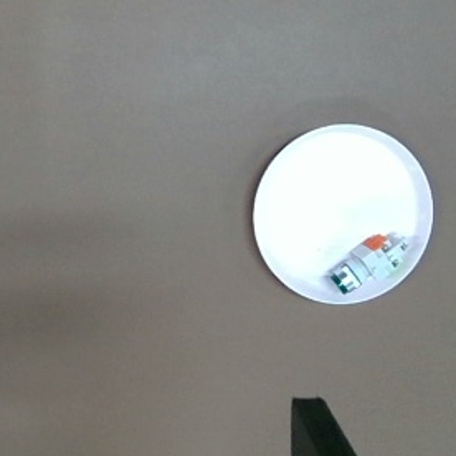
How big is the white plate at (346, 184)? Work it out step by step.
True size ≈ 18.2 cm
Opposite edges: (342, 124), (342, 303)
Size in the image = 303 − 124 = 179 px
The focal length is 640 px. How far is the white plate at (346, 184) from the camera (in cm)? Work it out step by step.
Depth = focal length × true size ÷ size in the image = 640 × 18.2 ÷ 179 = 65.1 cm
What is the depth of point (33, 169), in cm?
65.8
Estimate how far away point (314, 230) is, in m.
0.66
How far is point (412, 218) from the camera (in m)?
0.66
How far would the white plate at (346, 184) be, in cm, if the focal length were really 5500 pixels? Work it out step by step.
Depth = focal length × true size ÷ size in the image = 5500 × 18.2 ÷ 179 = 559.2 cm
